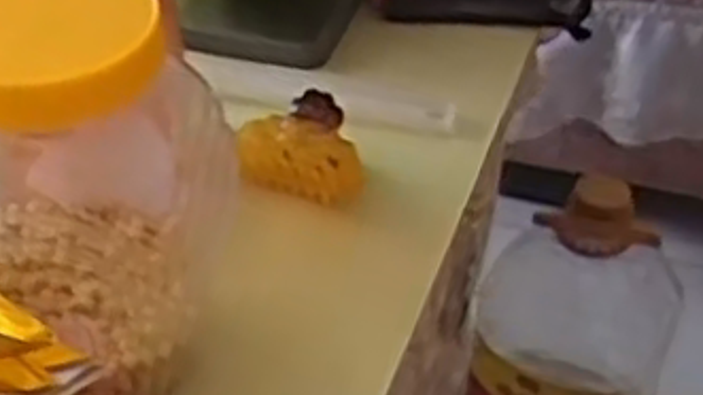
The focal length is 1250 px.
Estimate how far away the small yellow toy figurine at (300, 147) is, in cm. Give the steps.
Opposite edges: (237, 150), (357, 151)
Physical size ≈ 6.8 cm
Size in pixels = sqrt((357 - 237)^2 + (151 - 150)^2) = 120 px
Distance from the camera = focal length * physical size / size in pixels = 1250 * 6.8 / 120 = 70.8 cm
